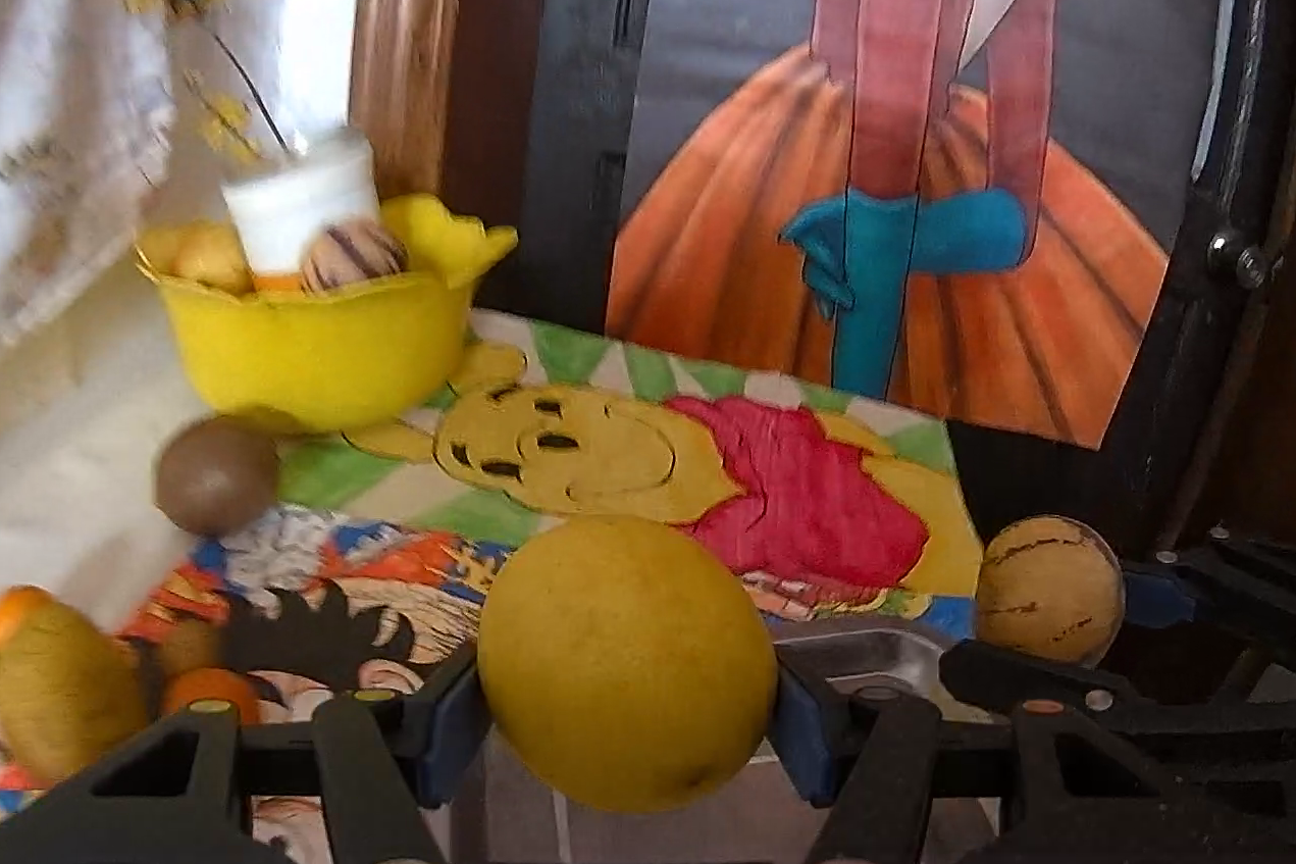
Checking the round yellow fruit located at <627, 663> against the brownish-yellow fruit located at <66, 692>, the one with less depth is the round yellow fruit.
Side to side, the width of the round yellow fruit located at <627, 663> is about 4.8 cm.
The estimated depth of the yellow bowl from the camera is 34.8 cm.
